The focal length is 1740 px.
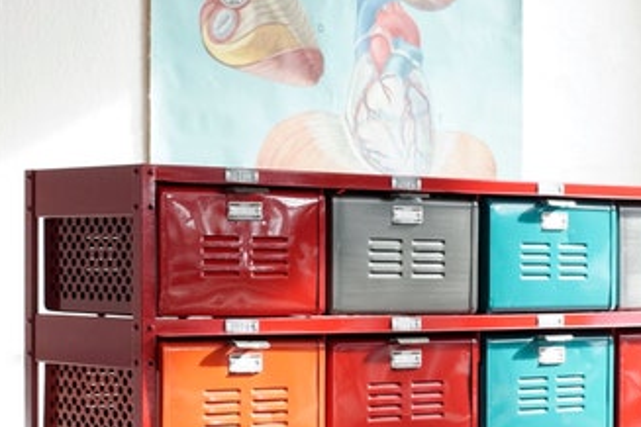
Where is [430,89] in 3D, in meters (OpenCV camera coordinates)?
(0.50, -0.57, 7.91)

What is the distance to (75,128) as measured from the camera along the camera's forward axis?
689cm

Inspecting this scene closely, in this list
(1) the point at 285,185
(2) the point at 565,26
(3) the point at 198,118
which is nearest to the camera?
(1) the point at 285,185

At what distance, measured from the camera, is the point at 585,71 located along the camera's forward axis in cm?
862

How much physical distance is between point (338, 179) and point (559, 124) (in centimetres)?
380

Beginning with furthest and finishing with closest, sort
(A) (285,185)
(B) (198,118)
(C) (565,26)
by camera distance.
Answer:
(C) (565,26) → (B) (198,118) → (A) (285,185)

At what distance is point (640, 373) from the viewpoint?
5707 mm

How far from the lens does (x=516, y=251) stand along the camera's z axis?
537 centimetres

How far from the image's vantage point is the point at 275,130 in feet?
24.2

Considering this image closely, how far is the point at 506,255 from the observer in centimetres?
534

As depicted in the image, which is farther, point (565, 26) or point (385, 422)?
point (565, 26)

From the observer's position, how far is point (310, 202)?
4857 mm

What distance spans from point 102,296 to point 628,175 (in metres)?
4.52

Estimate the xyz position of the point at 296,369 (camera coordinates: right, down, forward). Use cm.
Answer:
(-7, 44, 486)

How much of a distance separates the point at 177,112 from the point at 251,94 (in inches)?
14.1

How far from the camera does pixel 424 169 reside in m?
7.88

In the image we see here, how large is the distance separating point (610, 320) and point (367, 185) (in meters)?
1.11

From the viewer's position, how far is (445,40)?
314 inches

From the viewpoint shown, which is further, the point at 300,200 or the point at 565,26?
the point at 565,26

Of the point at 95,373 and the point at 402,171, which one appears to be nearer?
the point at 95,373

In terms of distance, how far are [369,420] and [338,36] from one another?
2.91m

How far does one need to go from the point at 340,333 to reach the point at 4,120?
7.40 ft

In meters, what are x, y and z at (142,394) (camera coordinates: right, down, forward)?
(-0.46, 0.47, 4.53)
